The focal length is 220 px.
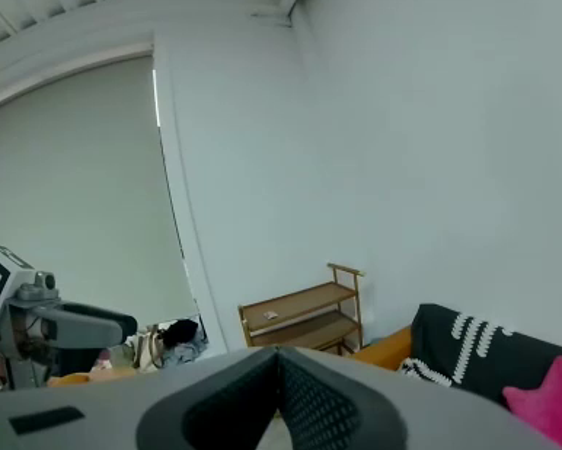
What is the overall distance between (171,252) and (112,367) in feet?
2.936

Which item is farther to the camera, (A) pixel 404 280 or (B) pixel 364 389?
(A) pixel 404 280

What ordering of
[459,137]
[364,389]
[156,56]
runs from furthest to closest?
[156,56]
[459,137]
[364,389]

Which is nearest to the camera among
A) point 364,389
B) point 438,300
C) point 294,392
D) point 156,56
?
point 364,389

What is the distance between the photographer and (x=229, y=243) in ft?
4.308

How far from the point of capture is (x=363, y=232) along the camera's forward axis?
1.305m

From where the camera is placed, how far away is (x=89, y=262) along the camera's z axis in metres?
1.174

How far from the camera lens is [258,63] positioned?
1.382 m

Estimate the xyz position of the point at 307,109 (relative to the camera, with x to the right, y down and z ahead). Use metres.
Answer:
(0.187, -0.813, 1.469)

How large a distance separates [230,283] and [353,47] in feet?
5.265

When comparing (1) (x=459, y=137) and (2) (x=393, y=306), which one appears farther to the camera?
(2) (x=393, y=306)

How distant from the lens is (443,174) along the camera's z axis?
0.787 m

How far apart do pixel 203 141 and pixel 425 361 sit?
1.679m

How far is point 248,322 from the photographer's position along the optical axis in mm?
1075

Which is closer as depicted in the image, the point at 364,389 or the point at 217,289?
the point at 364,389

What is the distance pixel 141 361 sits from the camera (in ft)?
3.718

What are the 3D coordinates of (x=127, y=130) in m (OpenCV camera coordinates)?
(-1.014, -0.643, 1.251)

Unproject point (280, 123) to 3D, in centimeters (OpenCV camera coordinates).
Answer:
(-0.6, -68.0, 141.2)

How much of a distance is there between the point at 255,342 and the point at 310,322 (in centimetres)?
39.2

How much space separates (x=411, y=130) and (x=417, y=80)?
22.6cm

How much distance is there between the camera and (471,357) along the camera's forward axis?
2.019 ft

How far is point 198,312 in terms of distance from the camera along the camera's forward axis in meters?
1.272

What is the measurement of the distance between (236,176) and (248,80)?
2.245 ft
